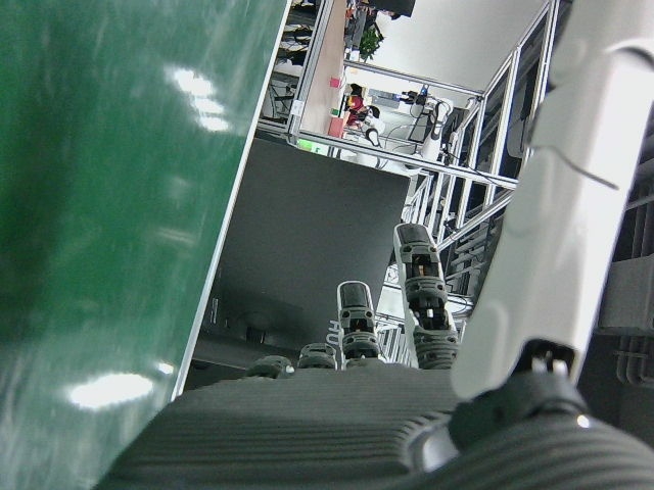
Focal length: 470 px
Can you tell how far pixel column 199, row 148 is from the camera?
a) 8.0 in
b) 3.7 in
a
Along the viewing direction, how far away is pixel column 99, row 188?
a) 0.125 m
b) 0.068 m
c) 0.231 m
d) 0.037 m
a
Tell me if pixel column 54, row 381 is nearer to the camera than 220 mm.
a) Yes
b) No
a
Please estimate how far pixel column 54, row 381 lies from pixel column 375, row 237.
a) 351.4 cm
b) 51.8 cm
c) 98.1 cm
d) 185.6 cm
b
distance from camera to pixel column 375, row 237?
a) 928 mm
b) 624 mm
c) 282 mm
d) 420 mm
b
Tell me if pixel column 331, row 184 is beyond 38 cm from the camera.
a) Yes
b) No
a
